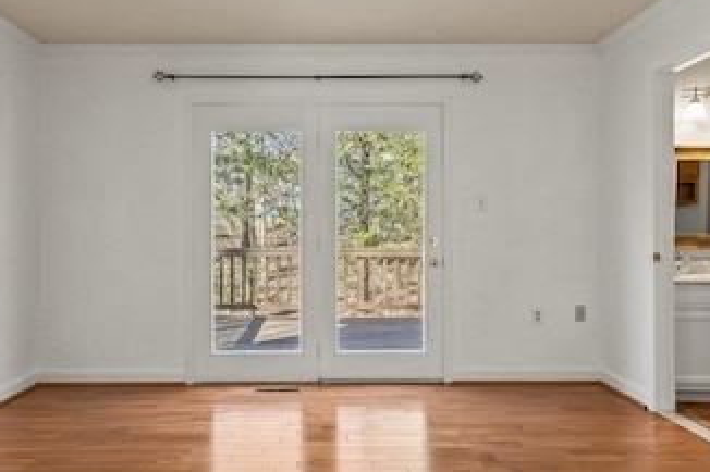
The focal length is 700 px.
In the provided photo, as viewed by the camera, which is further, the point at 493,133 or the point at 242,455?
the point at 493,133

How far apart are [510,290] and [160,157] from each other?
276 cm

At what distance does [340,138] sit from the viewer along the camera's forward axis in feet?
17.0

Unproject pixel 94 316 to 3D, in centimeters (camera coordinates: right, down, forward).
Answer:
(-192, 59, 507)

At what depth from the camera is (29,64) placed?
4.89m

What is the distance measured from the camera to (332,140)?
16.9 ft

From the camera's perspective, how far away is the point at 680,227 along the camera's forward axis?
226 inches

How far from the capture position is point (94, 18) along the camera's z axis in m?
4.39

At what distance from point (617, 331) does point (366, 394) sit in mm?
1810

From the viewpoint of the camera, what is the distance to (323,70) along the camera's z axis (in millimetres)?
5136

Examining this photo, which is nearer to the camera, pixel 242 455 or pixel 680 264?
pixel 242 455

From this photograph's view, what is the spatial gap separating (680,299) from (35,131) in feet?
15.3

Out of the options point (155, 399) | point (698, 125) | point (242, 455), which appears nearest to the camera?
point (242, 455)

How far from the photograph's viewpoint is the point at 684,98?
5.70m

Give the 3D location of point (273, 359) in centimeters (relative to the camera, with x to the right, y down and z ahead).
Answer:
(-61, 91, 517)

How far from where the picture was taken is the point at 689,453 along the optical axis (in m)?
3.68

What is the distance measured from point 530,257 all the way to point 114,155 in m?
3.16

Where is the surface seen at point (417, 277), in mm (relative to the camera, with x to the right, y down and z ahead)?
(447, 304, 5227)

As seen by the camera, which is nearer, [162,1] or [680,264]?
[162,1]

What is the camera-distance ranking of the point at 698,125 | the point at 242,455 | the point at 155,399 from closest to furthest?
the point at 242,455
the point at 155,399
the point at 698,125

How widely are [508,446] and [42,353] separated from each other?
133 inches

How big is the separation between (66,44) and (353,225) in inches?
97.8

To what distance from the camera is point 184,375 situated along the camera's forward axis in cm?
512
